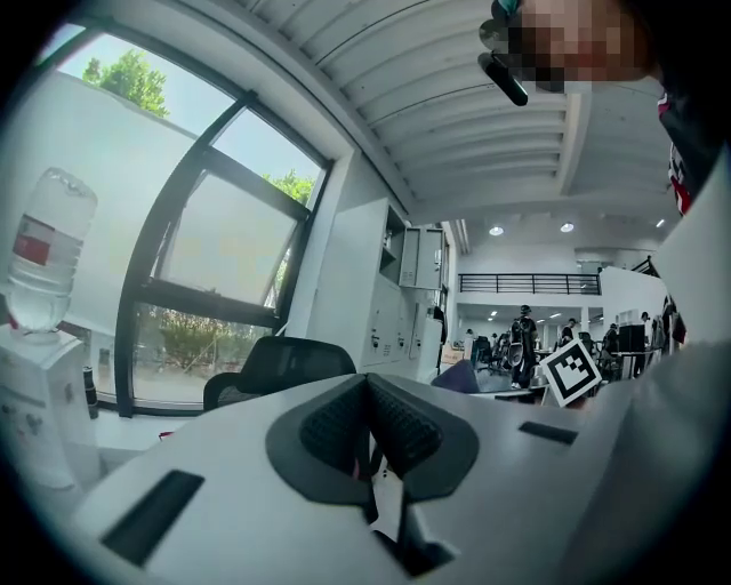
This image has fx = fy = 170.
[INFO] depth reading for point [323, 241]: 118cm.
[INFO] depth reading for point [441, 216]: 226cm.
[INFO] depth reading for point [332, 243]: 112cm.
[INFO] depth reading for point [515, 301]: 541cm.
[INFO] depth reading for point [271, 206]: 116cm.
